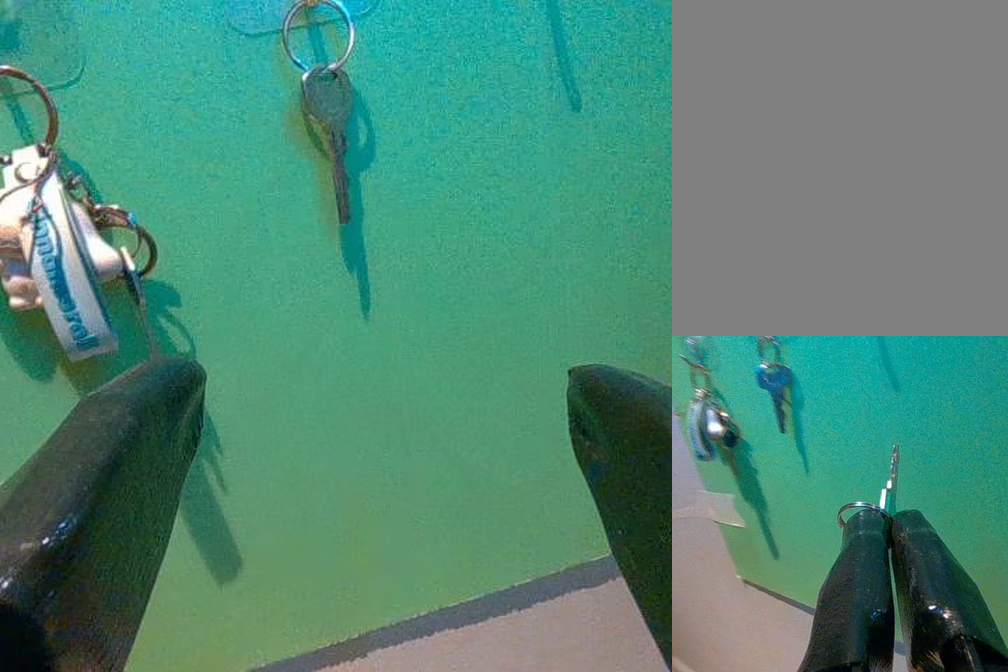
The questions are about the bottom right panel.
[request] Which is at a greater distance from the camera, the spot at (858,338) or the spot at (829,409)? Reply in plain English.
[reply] The spot at (829,409), it's more distant.
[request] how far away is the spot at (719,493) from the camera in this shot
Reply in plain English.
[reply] Roughly 14.5in.
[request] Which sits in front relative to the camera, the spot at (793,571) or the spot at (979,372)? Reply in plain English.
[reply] The spot at (979,372), it seems.
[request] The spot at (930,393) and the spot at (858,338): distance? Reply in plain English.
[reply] Just about 2.2in.
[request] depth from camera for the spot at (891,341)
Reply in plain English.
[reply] 6.8in or so.
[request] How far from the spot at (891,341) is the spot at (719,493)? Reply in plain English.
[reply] Best guess: 10.8in.
